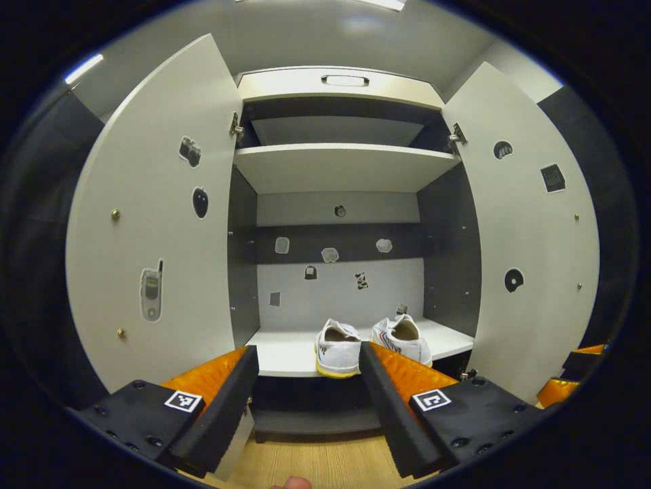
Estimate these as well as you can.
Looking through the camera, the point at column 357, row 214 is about 611 mm away.
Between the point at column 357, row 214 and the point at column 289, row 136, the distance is 327 mm.
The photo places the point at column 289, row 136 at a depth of 557 mm.
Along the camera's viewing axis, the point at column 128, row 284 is 115 mm out.
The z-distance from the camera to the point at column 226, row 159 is 322 mm.
